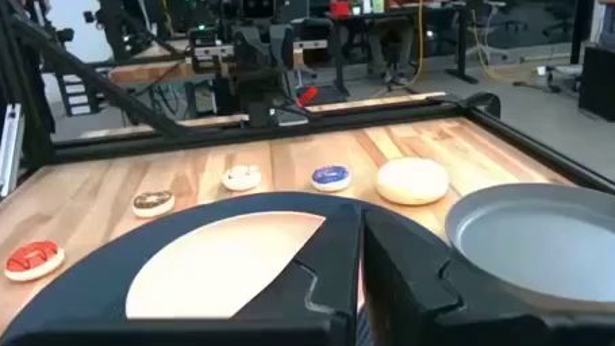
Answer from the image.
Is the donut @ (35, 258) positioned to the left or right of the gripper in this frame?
left
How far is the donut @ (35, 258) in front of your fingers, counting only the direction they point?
26.0 cm
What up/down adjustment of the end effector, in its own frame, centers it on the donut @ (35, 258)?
18.6 cm down
